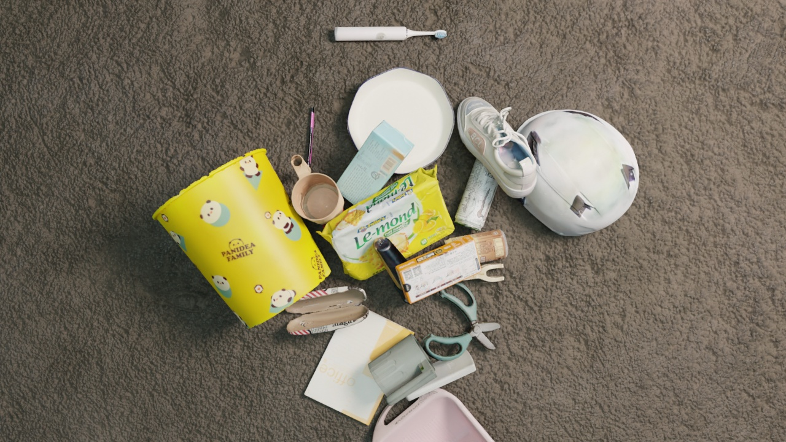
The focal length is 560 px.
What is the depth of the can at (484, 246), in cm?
109.7
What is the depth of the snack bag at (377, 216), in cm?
105.7
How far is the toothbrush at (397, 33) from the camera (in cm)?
111.3
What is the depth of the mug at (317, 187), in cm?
102.8
